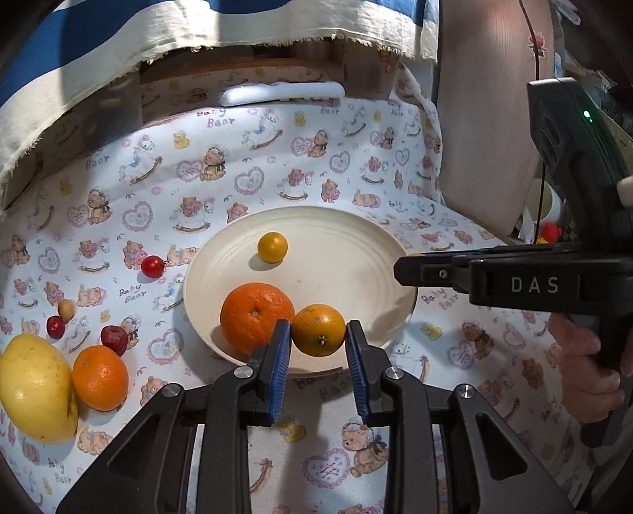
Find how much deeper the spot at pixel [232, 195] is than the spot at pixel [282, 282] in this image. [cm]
4.4
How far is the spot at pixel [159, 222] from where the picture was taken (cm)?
22.2
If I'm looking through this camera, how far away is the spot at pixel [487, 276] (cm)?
7.8
